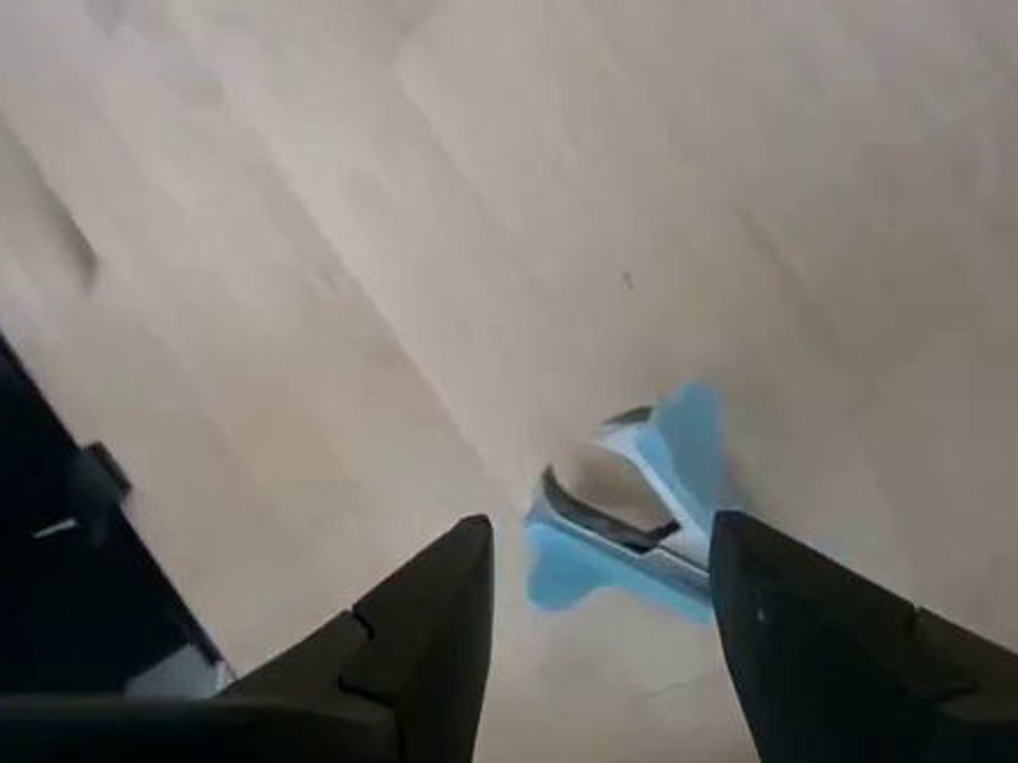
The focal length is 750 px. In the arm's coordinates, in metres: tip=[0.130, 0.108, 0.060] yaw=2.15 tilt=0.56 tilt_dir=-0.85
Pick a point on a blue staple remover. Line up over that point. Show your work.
Blue staple remover: pixel (694, 453)
Where the gripper would land: (739, 393)
Error right in the image ≈ -0.004 m
Error up in the image ≈ -0.010 m
Image right, in the arm's axes = (cos(yaw), sin(yaw)) = (cos(2.15), sin(2.15)) = (-0.547, 0.837)
Image up, in the arm's axes = (-sin(yaw), cos(yaw)) = (-0.837, -0.547)
Move = error right · image right + error up · image up = -0.004 · (-0.547, 0.837) + (-0.010) · (-0.837, -0.547) = (0.011, 0.002) m
New position = tip + move = (0.130, 0.108) + (0.011, 0.002) = (0.141, 0.110) m
Distance to move = √(0.011² + 0.002²) = 0.011 m
Lined up before moving (within 0.02 m)? 0.011 < 0.02, so yes
